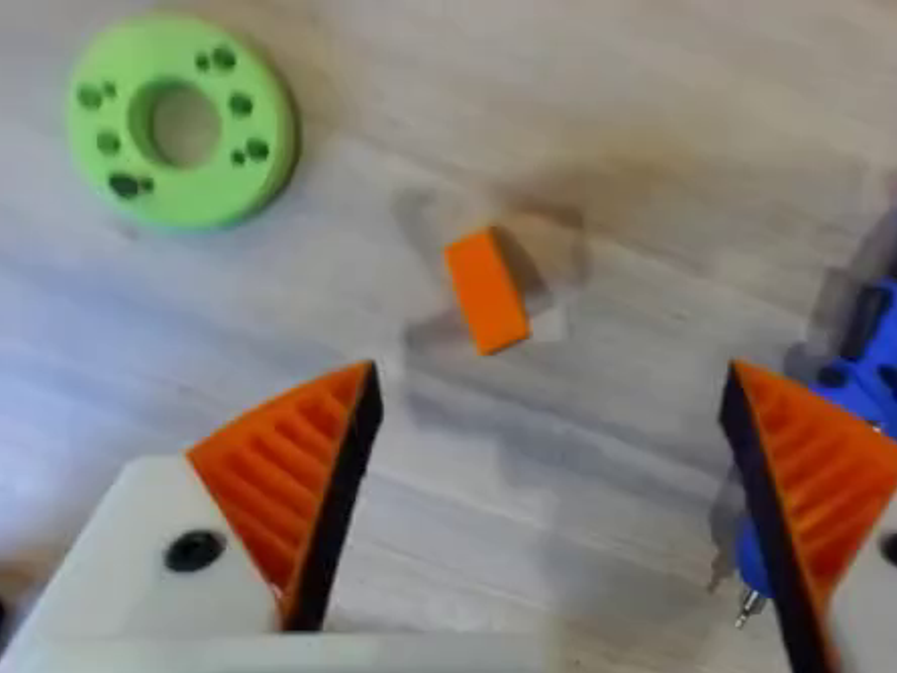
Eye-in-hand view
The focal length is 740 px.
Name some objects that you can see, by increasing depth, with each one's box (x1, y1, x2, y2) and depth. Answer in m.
- orange rectangular block: [444, 228, 529, 356]; 0.273 m
- green plastic ring: [67, 14, 299, 228]; 0.299 m
- black plastic part: [838, 285, 893, 362]; 0.330 m

